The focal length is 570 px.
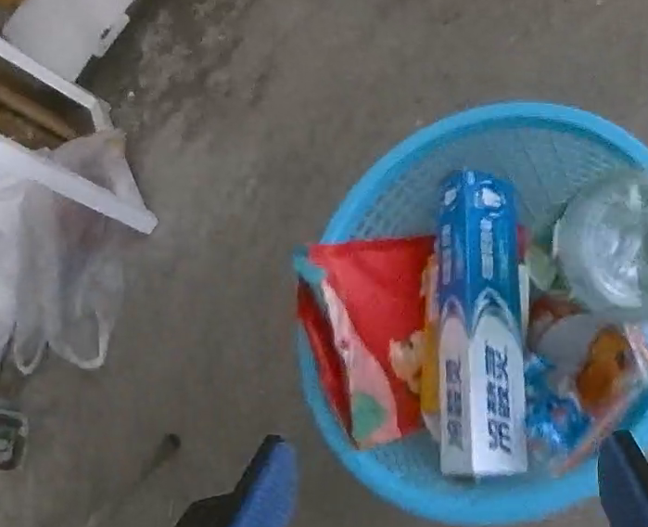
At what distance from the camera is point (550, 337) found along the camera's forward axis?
13.64 inches

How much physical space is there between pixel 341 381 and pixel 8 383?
1.143 m

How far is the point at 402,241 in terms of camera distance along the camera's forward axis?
40.1cm

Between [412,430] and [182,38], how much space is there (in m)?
1.086

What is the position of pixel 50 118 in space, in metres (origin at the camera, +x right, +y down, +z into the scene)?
(-0.713, -0.370, 1.311)

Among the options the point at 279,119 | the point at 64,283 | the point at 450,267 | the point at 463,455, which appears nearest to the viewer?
the point at 463,455

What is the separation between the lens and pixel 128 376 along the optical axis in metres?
0.864

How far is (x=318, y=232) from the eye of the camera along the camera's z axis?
27.78 inches

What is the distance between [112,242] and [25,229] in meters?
0.249

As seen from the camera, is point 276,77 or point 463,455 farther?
point 276,77

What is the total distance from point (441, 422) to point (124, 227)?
823 millimetres

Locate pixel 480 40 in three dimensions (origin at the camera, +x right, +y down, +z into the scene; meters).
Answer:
(0.184, -0.282, 0.656)

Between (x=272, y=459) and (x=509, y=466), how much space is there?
25.4cm

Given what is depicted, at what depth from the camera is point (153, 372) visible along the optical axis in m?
0.825

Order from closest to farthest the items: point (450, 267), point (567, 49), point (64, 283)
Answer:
point (450, 267) → point (567, 49) → point (64, 283)

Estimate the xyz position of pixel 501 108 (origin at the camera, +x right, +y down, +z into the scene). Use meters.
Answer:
(0.109, -0.100, 0.340)

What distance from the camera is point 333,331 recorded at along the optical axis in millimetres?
340

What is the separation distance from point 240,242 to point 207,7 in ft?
2.183

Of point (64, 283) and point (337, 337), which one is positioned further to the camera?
point (64, 283)

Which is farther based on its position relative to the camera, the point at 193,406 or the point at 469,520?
the point at 193,406

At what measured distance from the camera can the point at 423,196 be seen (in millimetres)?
404

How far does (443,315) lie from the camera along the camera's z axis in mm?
359

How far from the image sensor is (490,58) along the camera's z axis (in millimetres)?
634
